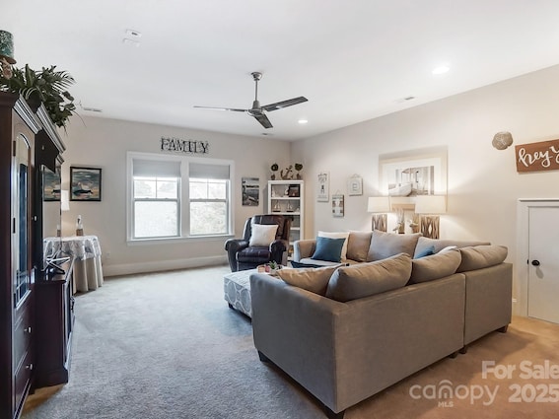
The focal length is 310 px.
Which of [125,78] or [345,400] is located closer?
[345,400]

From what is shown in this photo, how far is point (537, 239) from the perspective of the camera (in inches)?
138

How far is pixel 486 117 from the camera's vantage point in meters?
3.93

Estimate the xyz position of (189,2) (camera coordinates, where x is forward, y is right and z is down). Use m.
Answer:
(2.19, -0.64, -1.48)

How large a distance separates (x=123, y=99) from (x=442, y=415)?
4792 mm

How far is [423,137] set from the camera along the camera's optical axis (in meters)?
4.64

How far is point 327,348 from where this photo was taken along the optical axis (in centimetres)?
177

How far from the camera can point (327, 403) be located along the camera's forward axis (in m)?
1.81

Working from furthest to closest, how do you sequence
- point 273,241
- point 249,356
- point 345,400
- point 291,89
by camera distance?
point 273,241 > point 291,89 > point 249,356 > point 345,400

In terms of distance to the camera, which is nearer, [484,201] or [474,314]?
[474,314]

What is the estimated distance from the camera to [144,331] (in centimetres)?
306

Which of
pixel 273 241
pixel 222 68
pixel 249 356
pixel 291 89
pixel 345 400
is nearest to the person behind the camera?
pixel 345 400

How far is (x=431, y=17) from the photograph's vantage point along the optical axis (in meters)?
2.44

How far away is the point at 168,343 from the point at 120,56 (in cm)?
279

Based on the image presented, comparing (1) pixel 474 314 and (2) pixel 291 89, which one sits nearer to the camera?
(1) pixel 474 314

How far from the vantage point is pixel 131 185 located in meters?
5.47

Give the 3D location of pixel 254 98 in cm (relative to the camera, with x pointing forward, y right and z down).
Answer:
(422, -34, -152)

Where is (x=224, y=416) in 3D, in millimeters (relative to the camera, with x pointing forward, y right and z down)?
(1837, -330, 1233)

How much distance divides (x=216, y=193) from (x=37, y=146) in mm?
4245

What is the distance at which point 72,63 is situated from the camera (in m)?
3.11

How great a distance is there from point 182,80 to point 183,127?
240 centimetres

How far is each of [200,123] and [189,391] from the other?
458cm

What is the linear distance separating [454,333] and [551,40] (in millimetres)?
2712
